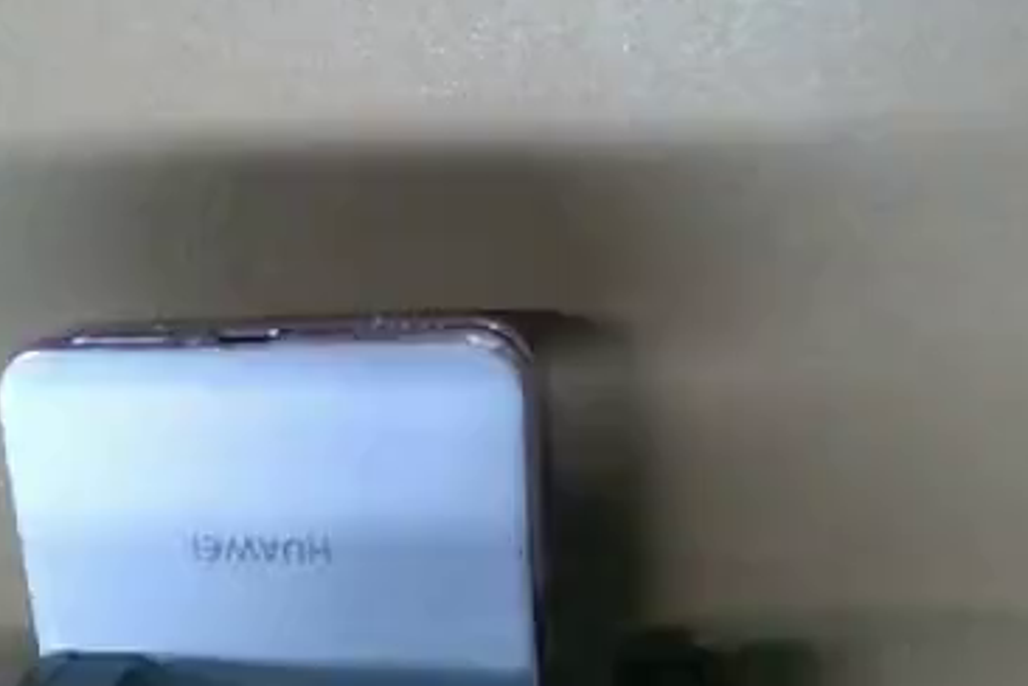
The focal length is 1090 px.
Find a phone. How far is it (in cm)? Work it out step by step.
Pixel: (273, 558)
Opposite edges: (32, 618), (543, 604)
Size in the image = √((543 − 32)² + (618 − 604)²) = 511 px
True size ≈ 7.0 cm
Depth = focal length × true size ÷ size in the image = 1090 × 7.0 ÷ 511 = 14.9 cm
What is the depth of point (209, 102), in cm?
14.9
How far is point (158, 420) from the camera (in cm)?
14.1
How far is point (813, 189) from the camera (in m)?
0.146
